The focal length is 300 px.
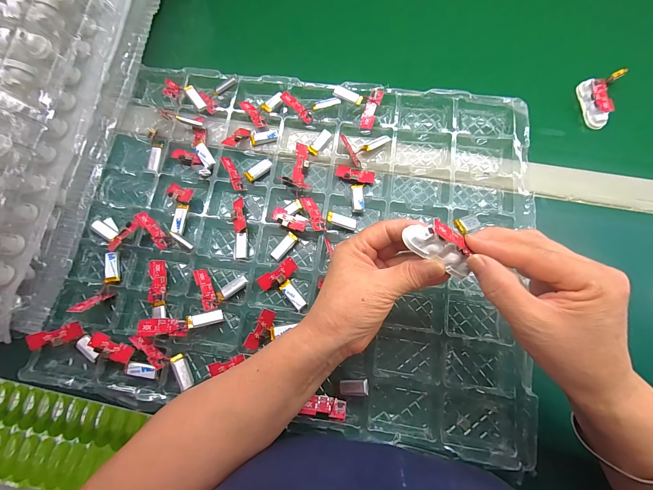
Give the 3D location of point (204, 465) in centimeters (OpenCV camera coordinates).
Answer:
(-9.1, 16.5, 22.3)

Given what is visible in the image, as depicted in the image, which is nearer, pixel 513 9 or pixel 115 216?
pixel 115 216

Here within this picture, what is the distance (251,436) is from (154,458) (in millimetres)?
76

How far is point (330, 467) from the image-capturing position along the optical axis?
8.53 inches

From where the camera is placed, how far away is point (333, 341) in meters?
0.222

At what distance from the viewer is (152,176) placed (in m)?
0.349

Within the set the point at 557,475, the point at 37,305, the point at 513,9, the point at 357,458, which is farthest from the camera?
the point at 513,9

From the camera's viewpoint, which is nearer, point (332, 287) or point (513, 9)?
point (332, 287)

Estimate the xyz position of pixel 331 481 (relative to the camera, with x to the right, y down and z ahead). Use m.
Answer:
(0.003, 0.164, 0.207)

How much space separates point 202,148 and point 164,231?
0.341ft

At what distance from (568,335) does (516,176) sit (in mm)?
194

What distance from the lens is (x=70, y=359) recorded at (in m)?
0.302

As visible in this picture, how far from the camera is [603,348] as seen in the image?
6.87 inches

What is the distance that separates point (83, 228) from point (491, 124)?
1.549 ft

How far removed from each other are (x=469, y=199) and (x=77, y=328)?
0.430 meters

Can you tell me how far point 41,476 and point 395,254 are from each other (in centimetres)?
44.2

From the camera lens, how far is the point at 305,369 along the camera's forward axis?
0.228 m

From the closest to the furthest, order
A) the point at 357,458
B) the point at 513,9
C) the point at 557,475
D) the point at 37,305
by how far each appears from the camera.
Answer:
the point at 357,458 → the point at 557,475 → the point at 37,305 → the point at 513,9

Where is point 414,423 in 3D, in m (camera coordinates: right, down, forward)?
(0.083, 0.168, 0.281)

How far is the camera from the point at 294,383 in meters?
0.230

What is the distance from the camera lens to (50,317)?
303mm

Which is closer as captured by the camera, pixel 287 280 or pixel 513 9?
pixel 287 280

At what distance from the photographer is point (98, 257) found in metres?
0.332
